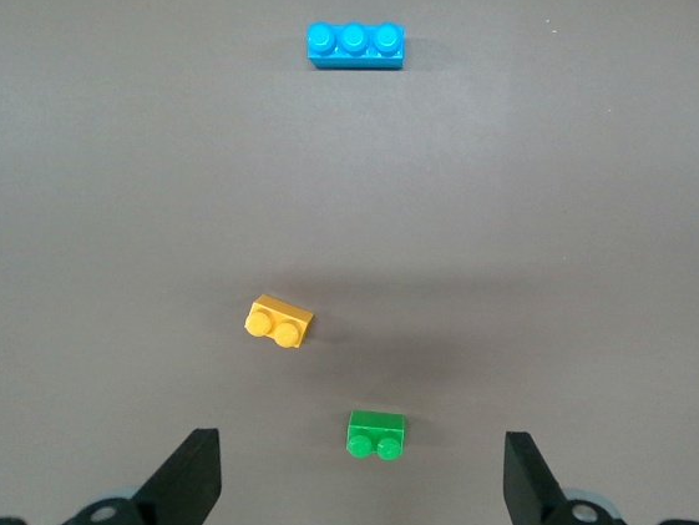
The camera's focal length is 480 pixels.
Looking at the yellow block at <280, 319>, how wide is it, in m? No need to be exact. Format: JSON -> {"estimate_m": 0.06}
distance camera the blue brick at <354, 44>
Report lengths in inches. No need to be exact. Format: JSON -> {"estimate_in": 18}
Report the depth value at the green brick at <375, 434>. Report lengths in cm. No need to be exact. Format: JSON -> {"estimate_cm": 53}
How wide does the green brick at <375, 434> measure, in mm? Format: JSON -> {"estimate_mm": 64}
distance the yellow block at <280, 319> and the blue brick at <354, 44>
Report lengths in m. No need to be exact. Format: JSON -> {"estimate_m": 0.29}
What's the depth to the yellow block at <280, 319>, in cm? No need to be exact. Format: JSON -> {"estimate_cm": 51}
